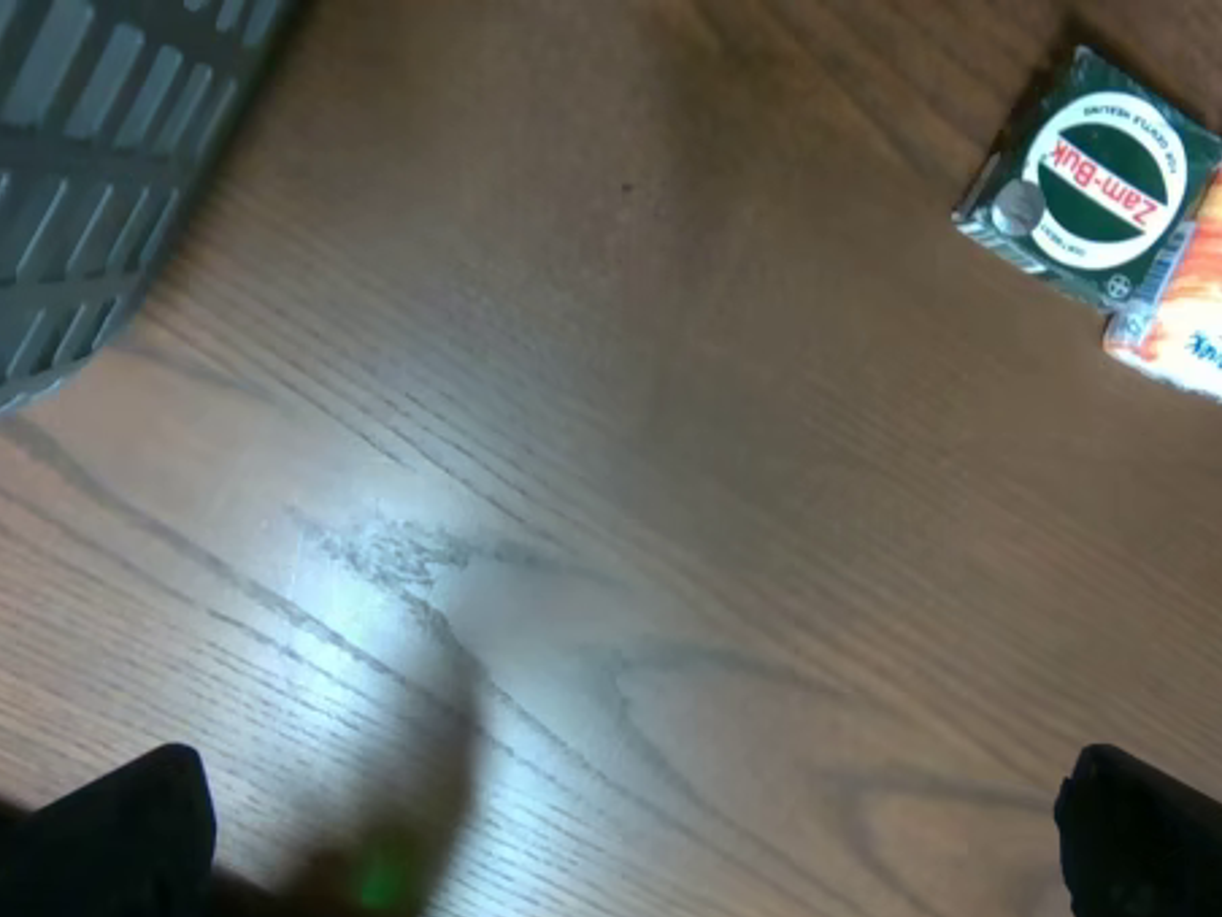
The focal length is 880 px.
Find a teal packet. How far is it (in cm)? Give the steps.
Pixel: (1088, 187)
Opposite edges: (1007, 130), (1184, 239)
Span in pixels = sqrt((1184 - 1007)^2 + (239 - 130)^2) = 208 px
Physical span: about 7.0 cm
Depth = focal length * physical span / span in pixels = 880 * 7.0 / 208 = 29.6 cm
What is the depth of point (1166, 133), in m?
0.284
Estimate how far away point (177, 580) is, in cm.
33.3
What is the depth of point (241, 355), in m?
0.315
